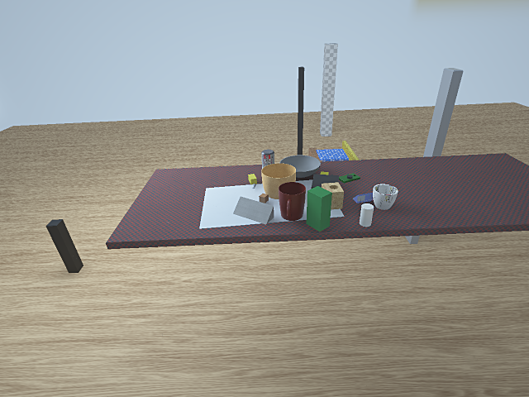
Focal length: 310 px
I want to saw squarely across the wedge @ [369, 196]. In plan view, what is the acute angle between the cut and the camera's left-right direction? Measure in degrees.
78 degrees.

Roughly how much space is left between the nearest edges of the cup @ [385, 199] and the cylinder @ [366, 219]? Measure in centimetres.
8.1 centimetres.

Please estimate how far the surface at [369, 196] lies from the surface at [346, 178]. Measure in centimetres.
18.5 centimetres.

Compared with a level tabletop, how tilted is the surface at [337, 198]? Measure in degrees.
90 degrees.

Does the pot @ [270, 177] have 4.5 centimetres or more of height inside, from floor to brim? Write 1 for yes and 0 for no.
1

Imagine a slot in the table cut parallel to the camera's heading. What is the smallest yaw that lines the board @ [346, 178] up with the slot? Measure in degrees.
68 degrees.

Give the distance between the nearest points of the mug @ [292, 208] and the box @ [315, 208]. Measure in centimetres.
2.8 centimetres.

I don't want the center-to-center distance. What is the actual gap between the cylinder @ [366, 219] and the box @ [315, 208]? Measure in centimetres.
10.1 centimetres.

